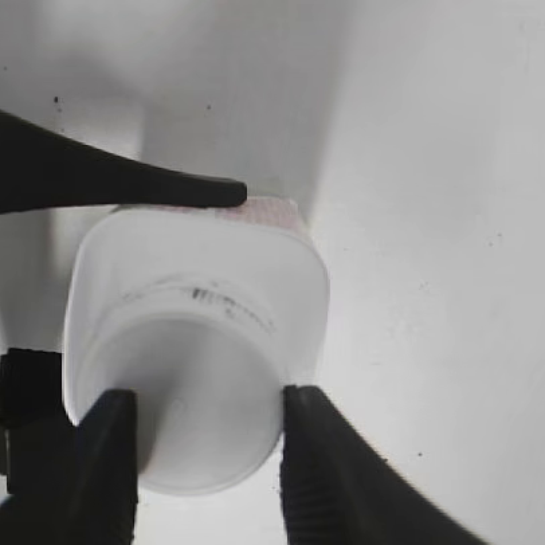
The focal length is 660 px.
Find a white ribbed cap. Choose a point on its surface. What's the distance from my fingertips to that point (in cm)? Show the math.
Where the fingertips would meet: pixel (211, 435), depth ≈ 12.1 cm
White ribbed cap: pixel (204, 430), depth ≈ 11.9 cm
Ahead = object depth − fingertip depth = 11.9 − 12.1 = -0.2 cm
Right of the fingertips ≈ -0.1 cm
Down from the fingertips ≈ -0.1 cm
Straight-line distance = √(ahead² + right² + down²) = √((-0.2)² + (-0.1)² + (-0.1)²) = 0.2 cm
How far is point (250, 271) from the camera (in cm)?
13.4
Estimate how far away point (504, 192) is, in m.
0.23
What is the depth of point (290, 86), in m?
0.22
